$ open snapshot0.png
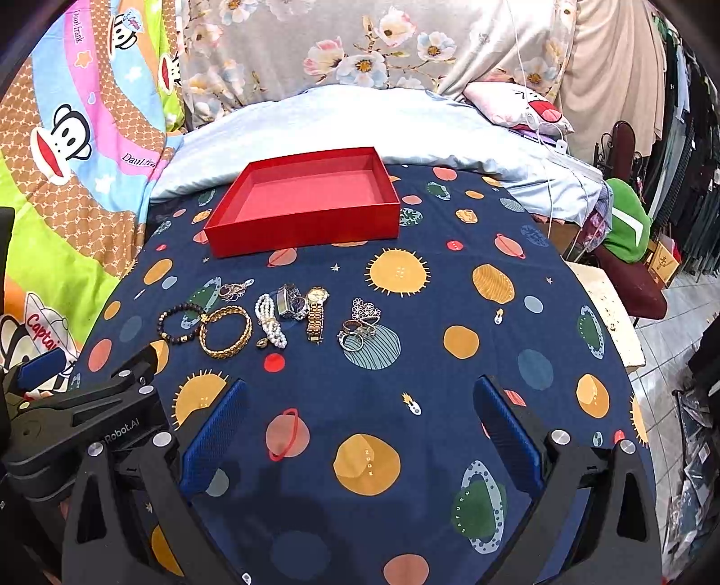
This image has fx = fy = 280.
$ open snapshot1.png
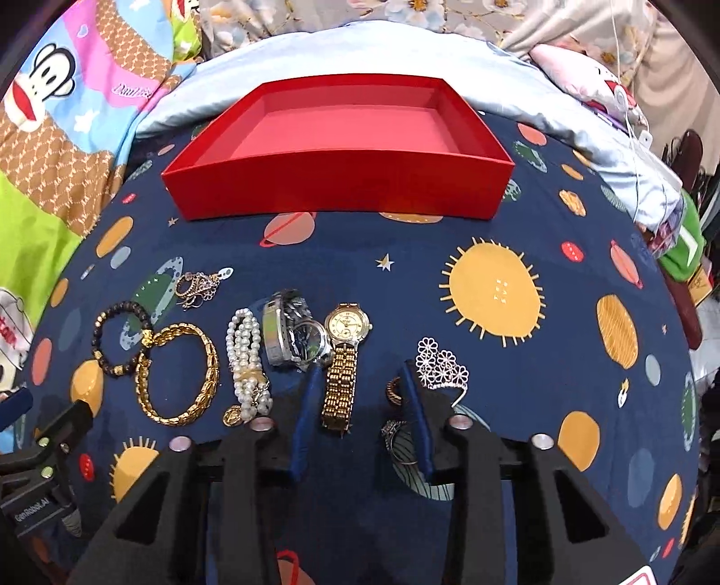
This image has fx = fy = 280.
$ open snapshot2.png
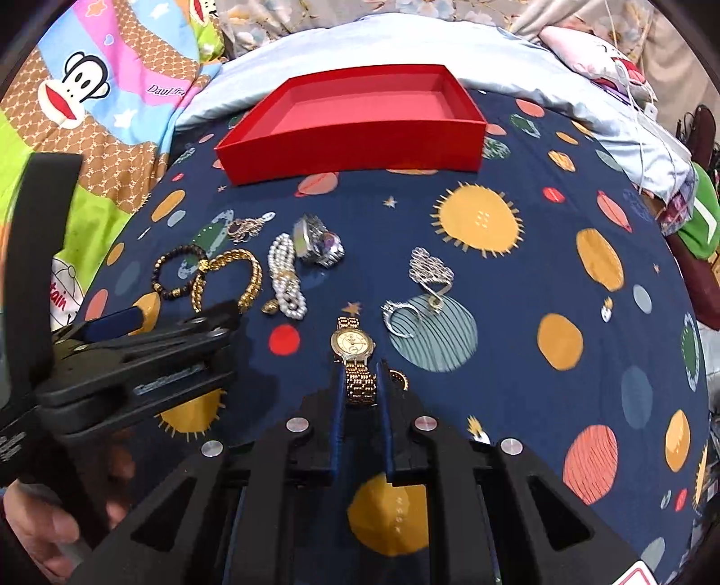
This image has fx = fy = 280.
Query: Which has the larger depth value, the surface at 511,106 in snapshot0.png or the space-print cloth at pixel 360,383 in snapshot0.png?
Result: The surface at 511,106 in snapshot0.png
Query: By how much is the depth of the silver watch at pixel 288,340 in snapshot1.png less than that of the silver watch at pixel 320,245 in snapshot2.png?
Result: 5.2 cm
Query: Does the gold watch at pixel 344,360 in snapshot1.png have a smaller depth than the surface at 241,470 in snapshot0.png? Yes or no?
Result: Yes
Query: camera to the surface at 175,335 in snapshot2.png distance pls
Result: 9.6 cm
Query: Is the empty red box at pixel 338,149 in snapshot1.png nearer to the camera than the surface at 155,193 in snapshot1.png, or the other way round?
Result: The empty red box at pixel 338,149 in snapshot1.png
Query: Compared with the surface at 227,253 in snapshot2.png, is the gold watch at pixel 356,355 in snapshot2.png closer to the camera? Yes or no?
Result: Yes
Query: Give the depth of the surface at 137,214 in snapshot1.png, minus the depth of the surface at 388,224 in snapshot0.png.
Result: -11.5 cm
